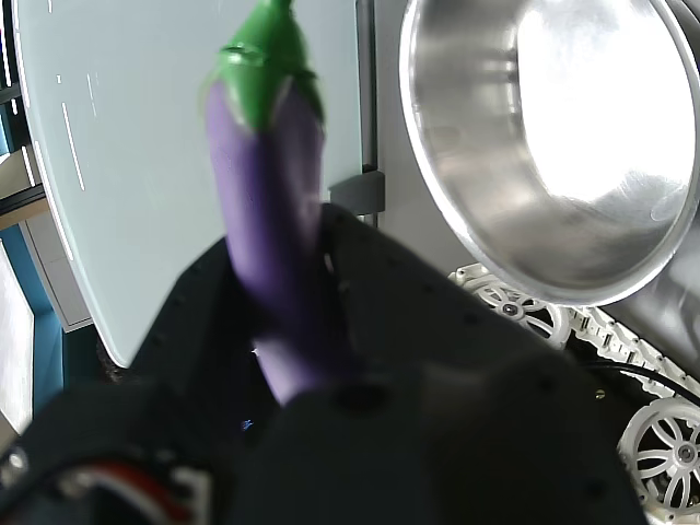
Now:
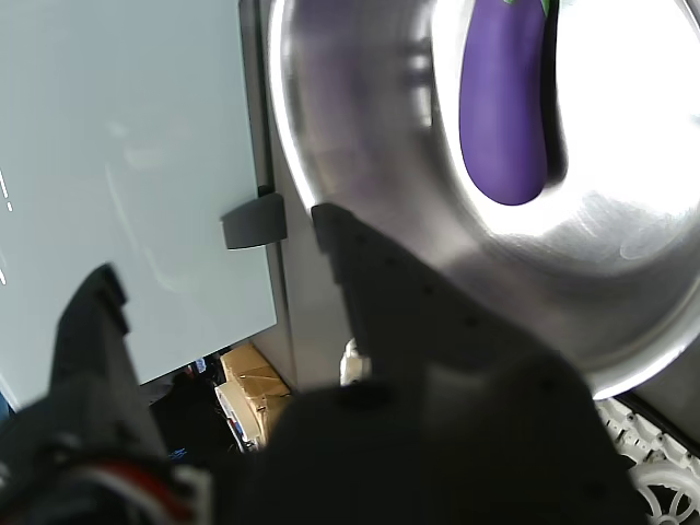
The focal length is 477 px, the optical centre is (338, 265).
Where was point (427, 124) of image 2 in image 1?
[512, 111]
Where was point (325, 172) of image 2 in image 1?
[437, 140]
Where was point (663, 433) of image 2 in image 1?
[686, 375]
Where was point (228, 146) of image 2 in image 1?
[340, 126]
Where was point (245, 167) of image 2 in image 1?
[353, 146]
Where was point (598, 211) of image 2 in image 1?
[635, 184]
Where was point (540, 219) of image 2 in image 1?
[593, 189]
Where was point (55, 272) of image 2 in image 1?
[174, 218]
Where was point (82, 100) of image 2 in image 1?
[218, 71]
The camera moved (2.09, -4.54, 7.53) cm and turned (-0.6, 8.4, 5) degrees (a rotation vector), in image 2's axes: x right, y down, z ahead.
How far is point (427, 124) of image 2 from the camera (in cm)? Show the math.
Same point in image 1: (512, 111)
Lens distortion: too large to triangulate
Depth by eye ≈ 25.9 cm
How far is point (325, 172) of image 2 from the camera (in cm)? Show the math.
Same point in image 1: (437, 140)
Lens distortion: too large to triangulate
Depth by eye ≈ 24.3 cm
